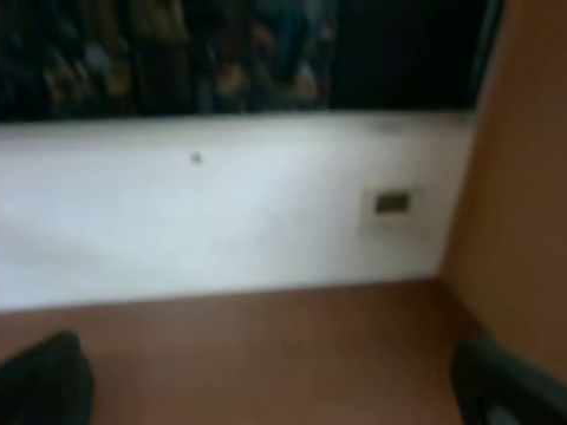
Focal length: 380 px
how far away is the spot at pixel (7, 296) from the camera in this shot -> 31.0 inches
What's the depth to the spot at pixel (223, 138)? -> 28.2 inches
Is the spot at pixel (345, 117) less than 60 inches from the camera? -> Yes
